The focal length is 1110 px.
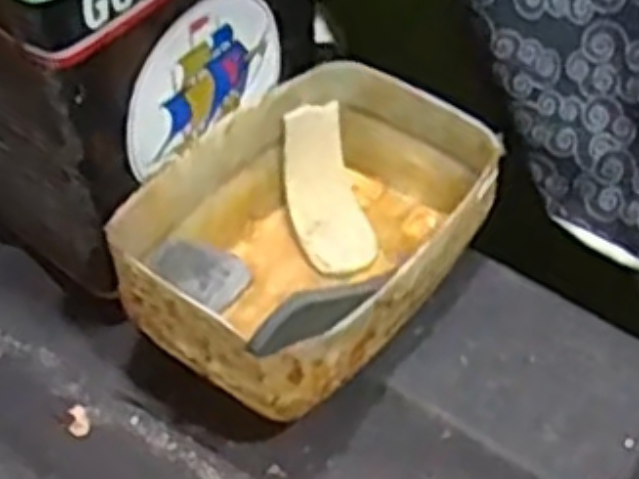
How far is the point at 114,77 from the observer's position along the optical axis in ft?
1.60

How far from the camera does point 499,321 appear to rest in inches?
21.85

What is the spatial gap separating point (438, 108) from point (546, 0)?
100mm

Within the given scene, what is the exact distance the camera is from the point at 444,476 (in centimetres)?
50.9

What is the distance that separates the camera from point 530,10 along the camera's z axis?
616mm

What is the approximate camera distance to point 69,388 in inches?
22.62

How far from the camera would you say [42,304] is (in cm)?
61.2

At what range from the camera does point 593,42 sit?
62.8 cm

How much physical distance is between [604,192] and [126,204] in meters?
0.29

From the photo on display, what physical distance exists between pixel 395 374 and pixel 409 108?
0.14 m

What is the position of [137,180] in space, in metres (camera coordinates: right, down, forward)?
(-0.083, -0.026, 0.520)

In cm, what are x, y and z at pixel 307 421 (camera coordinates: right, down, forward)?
(-0.6, 8.9, 53.5)

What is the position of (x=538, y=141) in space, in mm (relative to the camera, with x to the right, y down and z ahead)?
(125, -54, 637)

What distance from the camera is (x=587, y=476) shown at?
1.617ft

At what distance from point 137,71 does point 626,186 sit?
298 millimetres

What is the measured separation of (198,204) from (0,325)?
139mm

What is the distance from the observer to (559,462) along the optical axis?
50.0cm

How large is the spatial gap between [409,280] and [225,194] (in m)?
0.12
